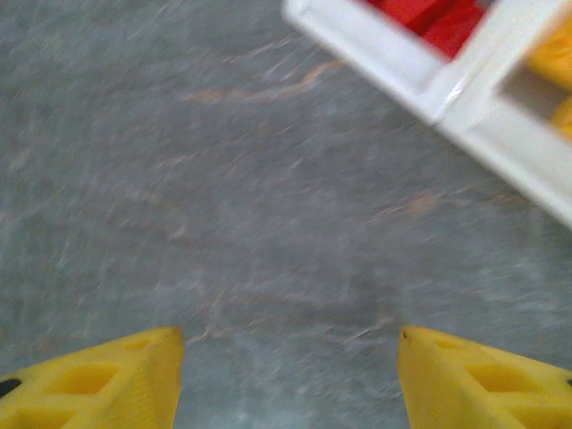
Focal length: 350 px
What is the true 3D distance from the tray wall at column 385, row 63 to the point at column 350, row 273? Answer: 12.1 centimetres.
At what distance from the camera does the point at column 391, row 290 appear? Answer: 20.2 centimetres.
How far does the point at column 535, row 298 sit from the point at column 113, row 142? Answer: 29.4 centimetres.
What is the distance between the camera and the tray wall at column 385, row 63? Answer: 19.2 centimetres.
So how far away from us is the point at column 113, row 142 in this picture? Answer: 26.2 centimetres.
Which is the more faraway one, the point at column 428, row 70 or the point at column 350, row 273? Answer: The point at column 350, row 273.
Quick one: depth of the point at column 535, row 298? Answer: 18.6 centimetres.
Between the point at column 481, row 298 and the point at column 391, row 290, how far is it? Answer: 4.8 centimetres.
